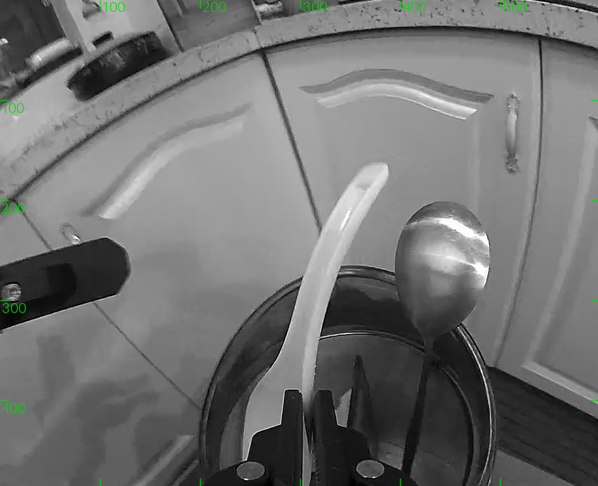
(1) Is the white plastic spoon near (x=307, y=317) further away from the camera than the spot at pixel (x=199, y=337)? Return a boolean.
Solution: False
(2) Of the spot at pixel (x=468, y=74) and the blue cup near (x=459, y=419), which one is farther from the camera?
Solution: The spot at pixel (x=468, y=74), by depth.
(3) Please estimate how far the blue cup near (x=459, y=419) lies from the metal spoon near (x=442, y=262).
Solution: Approximately 2.5 inches.
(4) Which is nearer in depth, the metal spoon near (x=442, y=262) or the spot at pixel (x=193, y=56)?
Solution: Looks like the metal spoon near (x=442, y=262).
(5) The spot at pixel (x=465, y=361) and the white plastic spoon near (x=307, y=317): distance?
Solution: It's about 2.5 inches.
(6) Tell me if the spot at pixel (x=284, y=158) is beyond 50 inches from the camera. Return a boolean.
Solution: False
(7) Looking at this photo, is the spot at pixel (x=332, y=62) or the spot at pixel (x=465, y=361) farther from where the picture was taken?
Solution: I'd go with the spot at pixel (x=332, y=62).
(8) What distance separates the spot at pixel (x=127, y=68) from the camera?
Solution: The depth is 25.8 inches.
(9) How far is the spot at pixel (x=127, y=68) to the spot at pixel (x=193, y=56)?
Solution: ~13.1 inches
